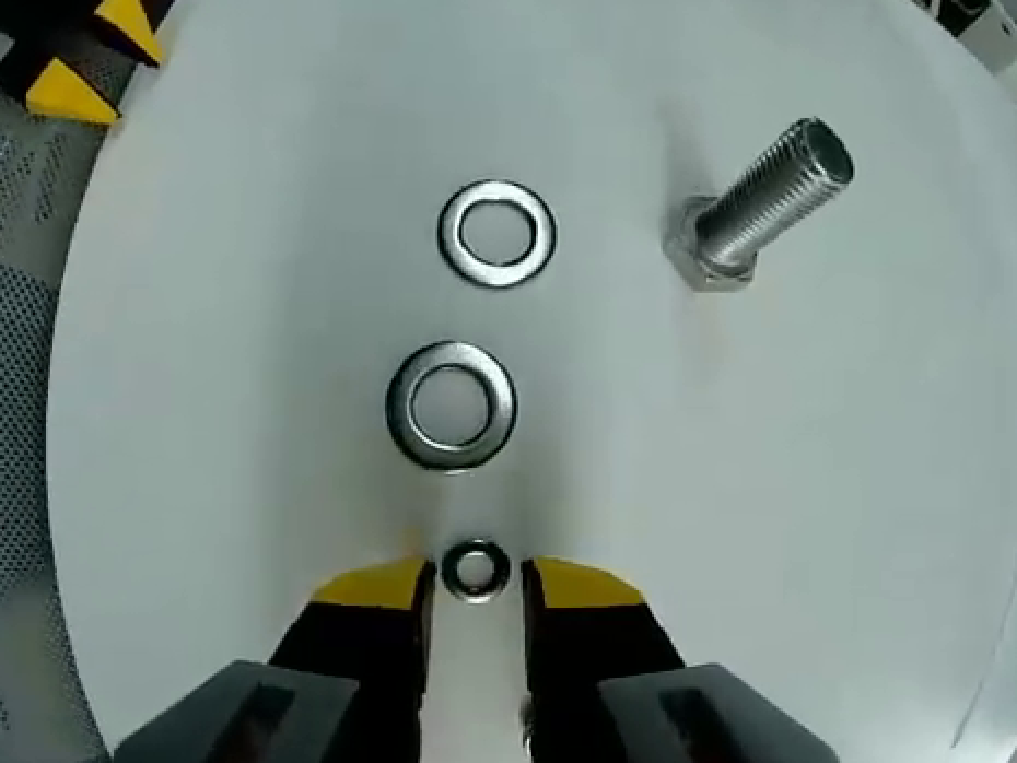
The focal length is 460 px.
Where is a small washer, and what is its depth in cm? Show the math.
Position in the image: (523, 200)
Edges: (440, 233), (554, 233)
Apparent span = 554 - 440 = 114 px
Real span ≈ 3.5 cm
Depth = focal length × real span / apparent span = 460 × 3.5 / 114 = 14.1 cm
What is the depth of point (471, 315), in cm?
13.3
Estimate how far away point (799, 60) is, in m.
0.154
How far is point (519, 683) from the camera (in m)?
0.116
